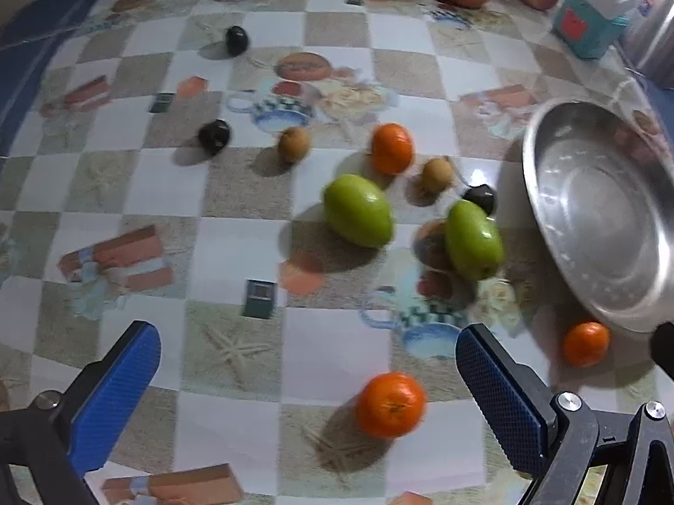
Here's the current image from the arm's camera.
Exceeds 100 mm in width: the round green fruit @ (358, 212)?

no

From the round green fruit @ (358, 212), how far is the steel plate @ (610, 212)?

259 mm

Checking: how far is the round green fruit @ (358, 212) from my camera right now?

216 mm

